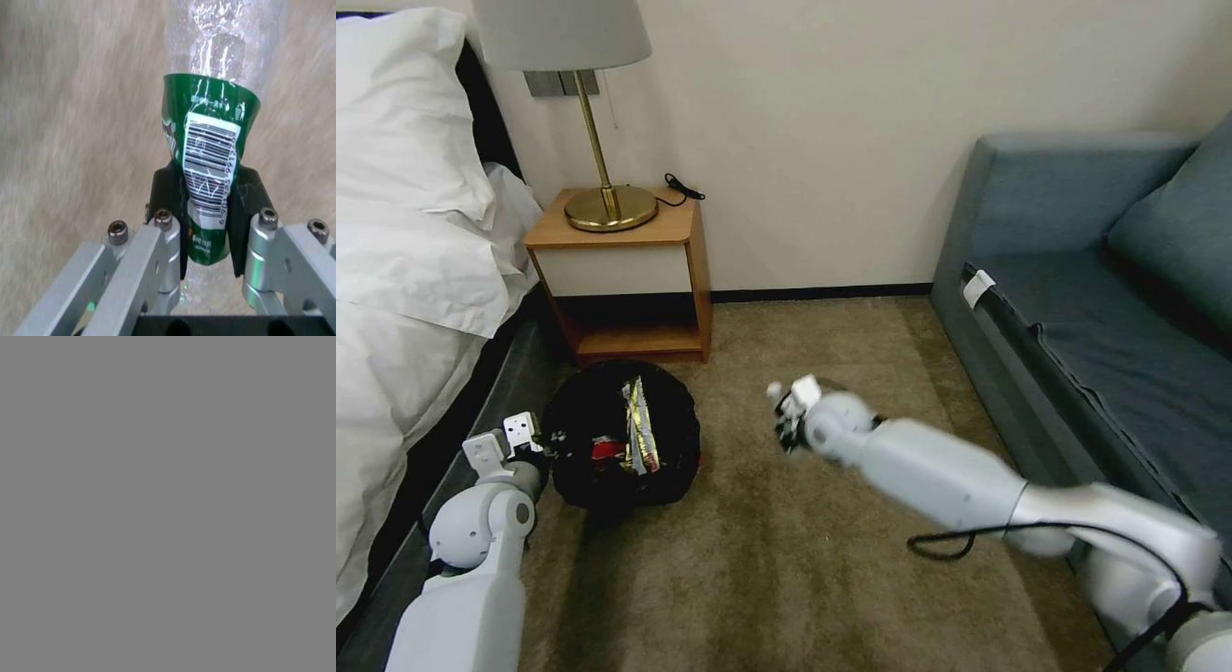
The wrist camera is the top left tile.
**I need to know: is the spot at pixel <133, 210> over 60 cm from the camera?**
No

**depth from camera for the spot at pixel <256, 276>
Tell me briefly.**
In this image, the depth of the spot at pixel <256, 276> is roughly 9 cm.

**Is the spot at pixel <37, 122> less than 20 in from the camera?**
Yes

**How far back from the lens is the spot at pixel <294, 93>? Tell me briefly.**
The camera sees the spot at pixel <294, 93> at a depth of 41 cm.

